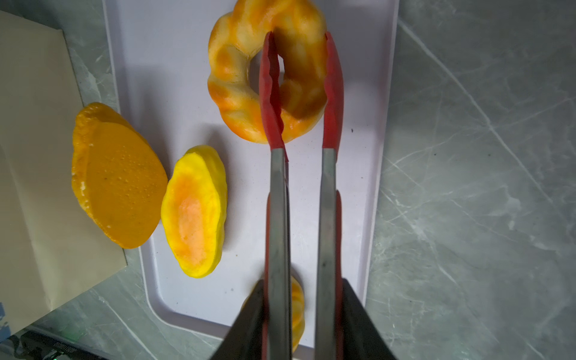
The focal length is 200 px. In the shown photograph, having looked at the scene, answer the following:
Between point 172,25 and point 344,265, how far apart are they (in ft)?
0.914

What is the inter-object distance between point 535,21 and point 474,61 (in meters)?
0.042

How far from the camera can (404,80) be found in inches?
6.50

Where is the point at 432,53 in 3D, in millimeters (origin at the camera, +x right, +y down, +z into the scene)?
(102, -88, 158)

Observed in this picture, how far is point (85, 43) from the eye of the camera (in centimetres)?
22.3

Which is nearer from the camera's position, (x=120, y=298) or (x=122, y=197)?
(x=122, y=197)

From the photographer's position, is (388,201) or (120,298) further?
(120,298)

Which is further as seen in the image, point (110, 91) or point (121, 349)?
point (121, 349)

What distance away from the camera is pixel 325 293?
0.226ft

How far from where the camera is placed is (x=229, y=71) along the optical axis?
14.0 cm

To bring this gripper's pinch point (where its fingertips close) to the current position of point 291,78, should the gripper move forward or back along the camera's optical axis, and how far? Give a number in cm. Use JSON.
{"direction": "forward", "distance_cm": 3.7}

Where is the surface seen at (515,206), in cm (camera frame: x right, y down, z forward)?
(17.7, 2.6, 16.6)

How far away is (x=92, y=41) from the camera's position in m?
0.220

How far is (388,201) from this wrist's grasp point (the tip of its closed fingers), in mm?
126

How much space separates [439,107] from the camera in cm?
16.4

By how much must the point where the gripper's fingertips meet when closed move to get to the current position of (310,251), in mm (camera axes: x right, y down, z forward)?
(10, 25, 115)

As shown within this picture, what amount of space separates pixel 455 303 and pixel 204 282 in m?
0.272

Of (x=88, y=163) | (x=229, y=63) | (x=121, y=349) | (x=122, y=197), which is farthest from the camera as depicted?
(x=121, y=349)

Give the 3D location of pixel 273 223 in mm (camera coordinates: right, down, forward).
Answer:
(-10, 17, 73)

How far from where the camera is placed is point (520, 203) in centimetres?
16.5

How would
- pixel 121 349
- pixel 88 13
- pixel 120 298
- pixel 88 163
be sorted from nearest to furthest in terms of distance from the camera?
pixel 88 163
pixel 88 13
pixel 120 298
pixel 121 349

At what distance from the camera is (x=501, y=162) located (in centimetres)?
16.2

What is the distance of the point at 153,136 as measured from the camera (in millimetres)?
222

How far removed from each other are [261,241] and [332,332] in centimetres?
16.6

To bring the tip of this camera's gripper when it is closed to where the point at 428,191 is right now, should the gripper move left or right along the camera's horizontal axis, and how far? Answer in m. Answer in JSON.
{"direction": "right", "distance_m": 0.113}

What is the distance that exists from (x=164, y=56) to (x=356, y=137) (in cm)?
20.4

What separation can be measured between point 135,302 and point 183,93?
0.289 meters
